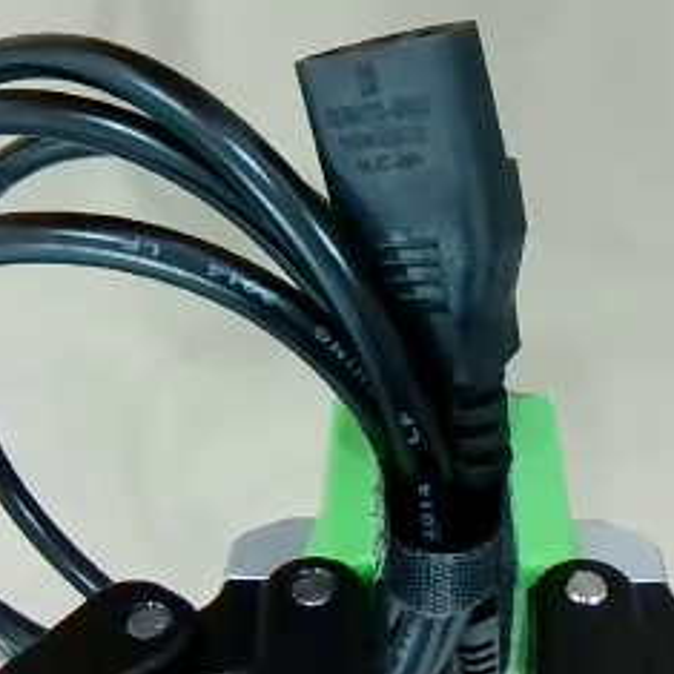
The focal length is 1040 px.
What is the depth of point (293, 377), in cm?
28.5
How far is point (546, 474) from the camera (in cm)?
12.4
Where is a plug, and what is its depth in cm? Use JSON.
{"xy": [423, 182], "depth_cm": 11.7}
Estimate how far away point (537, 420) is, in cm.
13.5
